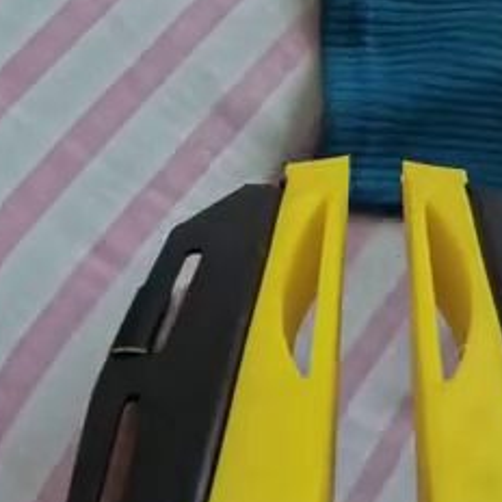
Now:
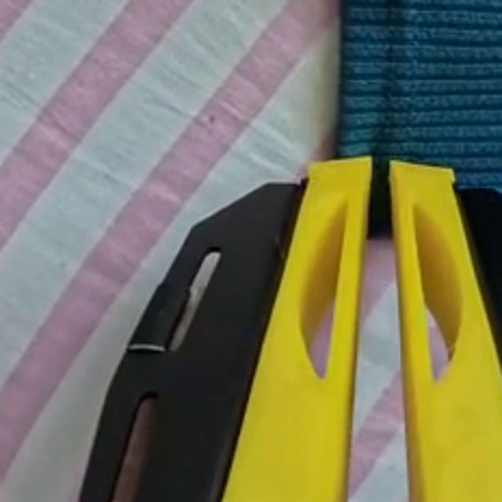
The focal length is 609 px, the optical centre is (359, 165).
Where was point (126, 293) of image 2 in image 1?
[122, 279]
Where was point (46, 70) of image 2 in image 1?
[77, 98]
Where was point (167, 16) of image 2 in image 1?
[169, 68]
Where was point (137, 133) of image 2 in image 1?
[141, 150]
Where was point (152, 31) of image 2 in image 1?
[157, 78]
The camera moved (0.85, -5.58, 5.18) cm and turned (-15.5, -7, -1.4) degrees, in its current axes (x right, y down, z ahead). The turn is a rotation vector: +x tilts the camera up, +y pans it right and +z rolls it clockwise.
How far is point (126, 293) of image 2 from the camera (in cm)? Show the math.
In image 1: (122, 279)
Lens distortion: too large to triangulate
Estimated depth ≈ 16.3 cm
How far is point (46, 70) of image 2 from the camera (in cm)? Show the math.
In image 1: (77, 98)
Lens distortion: too large to triangulate
Estimated depth ≈ 14.9 cm
